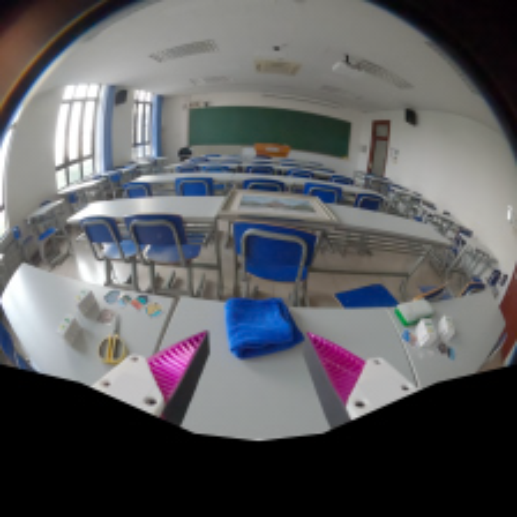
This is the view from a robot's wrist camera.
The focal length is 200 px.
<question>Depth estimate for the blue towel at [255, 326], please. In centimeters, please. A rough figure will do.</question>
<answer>41 centimeters</answer>
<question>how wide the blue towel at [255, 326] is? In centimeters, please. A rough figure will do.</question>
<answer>14 centimeters</answer>
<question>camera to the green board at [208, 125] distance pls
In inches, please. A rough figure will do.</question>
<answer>215 inches</answer>
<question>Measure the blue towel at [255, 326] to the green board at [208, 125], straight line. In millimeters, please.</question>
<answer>6969 millimeters</answer>
